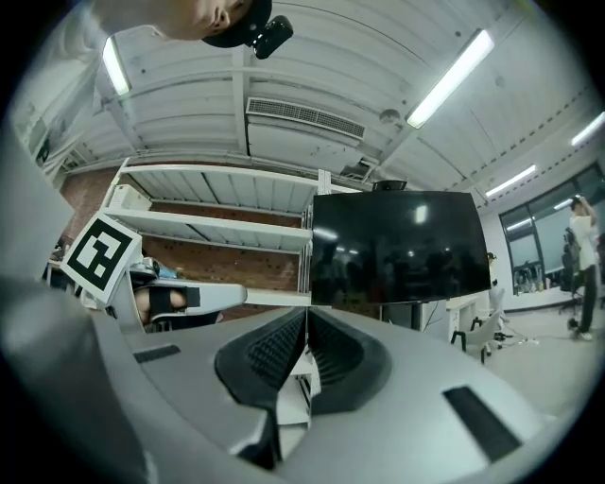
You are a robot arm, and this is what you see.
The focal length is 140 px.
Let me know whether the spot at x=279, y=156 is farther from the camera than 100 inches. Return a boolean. False
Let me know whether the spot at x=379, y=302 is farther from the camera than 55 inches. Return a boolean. False
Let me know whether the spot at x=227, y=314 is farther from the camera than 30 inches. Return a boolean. True
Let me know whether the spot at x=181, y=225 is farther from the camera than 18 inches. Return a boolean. True
